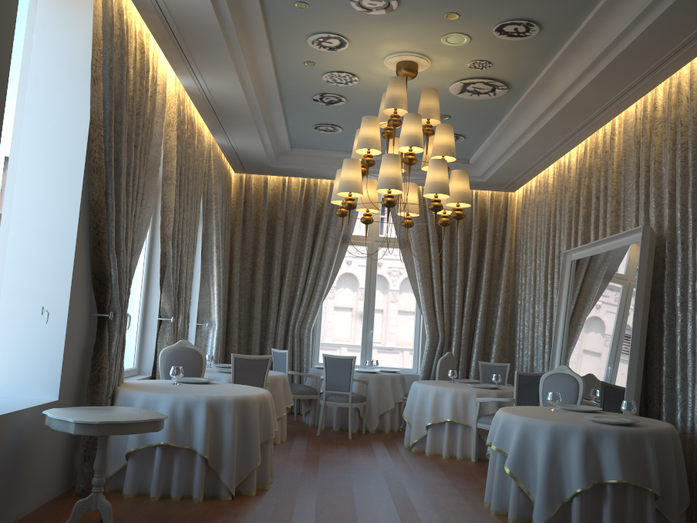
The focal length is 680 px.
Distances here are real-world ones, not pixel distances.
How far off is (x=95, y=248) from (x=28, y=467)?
1784mm

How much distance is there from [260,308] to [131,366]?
12.5ft

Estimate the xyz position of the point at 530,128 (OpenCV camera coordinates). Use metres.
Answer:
(2.30, -1.68, 8.59)

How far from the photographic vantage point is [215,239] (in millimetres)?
10263

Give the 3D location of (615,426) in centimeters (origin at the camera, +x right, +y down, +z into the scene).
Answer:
(207, 128, 532)

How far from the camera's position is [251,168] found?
11.5 metres

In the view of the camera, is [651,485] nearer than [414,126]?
Yes

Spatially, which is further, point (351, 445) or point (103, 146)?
point (351, 445)

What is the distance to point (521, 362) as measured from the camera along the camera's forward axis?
11278 mm

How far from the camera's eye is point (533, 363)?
424 inches

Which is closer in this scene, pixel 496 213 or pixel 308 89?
pixel 308 89

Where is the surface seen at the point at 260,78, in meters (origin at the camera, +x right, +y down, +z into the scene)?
(-1.01, -2.10, 7.82)

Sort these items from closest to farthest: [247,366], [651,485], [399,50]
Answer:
[651,485], [399,50], [247,366]

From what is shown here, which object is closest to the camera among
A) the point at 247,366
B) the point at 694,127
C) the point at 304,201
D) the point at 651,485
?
the point at 651,485

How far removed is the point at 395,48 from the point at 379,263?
12.1 metres

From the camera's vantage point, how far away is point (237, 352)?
38.1 ft

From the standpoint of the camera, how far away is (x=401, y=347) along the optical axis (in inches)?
733

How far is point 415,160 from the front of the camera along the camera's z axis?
260 inches

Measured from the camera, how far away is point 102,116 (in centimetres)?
546

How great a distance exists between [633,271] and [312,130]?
507cm

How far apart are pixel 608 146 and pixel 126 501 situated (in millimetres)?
6573

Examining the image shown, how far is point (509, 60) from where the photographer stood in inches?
277

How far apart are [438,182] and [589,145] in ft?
11.3
